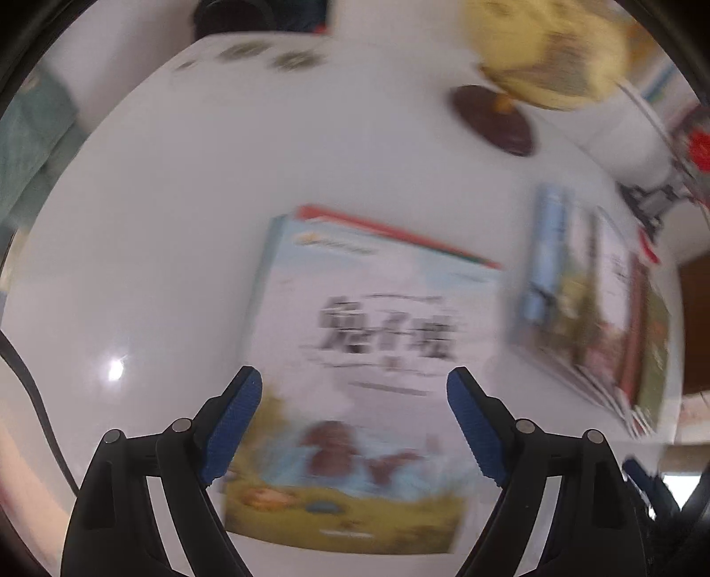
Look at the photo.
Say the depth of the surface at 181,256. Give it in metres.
0.171 metres
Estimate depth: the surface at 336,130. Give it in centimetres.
22.2 centimetres
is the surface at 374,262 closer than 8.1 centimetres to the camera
no
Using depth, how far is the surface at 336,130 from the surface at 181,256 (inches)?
6.9 inches
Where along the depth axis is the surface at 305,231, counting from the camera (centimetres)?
18.1 centimetres
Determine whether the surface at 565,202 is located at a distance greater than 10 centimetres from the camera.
yes
